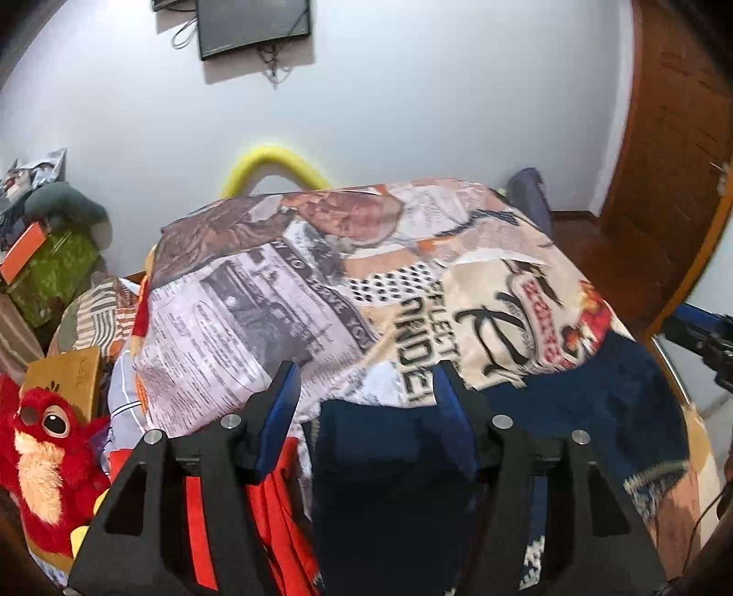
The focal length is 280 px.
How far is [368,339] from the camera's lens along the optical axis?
1.133ft

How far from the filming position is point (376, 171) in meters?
1.12

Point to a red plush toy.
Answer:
(41, 454)

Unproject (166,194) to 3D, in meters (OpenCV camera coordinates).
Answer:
(-0.862, -0.435, 0.921)

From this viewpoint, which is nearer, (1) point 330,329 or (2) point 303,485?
(2) point 303,485

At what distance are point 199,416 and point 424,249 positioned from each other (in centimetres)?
38.0

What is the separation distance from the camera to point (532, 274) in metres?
0.36

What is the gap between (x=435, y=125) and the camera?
3.308 ft

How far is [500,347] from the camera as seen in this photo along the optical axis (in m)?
0.30

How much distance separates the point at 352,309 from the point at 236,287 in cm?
14.9

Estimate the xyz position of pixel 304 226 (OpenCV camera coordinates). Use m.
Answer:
(-0.095, -0.104, 0.407)

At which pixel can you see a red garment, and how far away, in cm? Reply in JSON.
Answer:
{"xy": [275, 514], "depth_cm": 16.9}

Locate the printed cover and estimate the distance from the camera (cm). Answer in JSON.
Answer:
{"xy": [321, 294], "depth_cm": 35.2}

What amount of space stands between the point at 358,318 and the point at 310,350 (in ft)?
0.25

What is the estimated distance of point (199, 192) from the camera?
975 mm

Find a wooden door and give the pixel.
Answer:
[669,161]

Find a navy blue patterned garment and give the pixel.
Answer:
(573,413)

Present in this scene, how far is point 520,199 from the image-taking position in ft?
3.77

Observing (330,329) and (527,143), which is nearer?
(330,329)

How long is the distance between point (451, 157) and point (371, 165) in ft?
1.24

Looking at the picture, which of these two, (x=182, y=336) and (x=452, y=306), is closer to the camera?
(x=182, y=336)

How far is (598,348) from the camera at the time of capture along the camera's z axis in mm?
319
